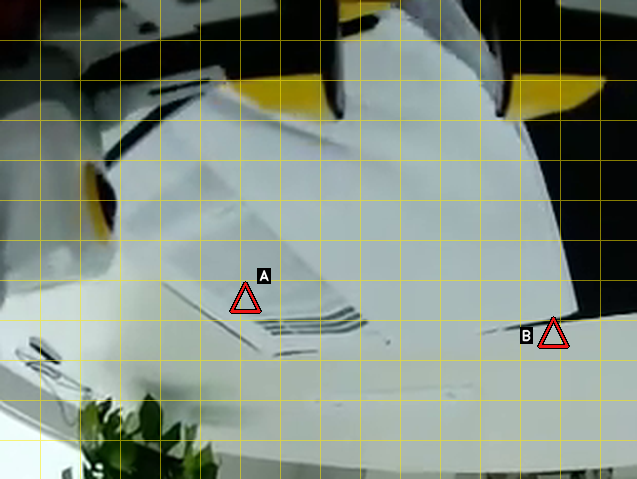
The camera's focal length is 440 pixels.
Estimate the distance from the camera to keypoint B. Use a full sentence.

The image puts keypoint B at a depth of 0.353 m.

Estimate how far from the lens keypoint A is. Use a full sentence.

In this image, the depth of keypoint A is roughly 0.416 m.

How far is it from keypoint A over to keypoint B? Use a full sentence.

The segment joining keypoint A and keypoint B has a length of 0.298 m.

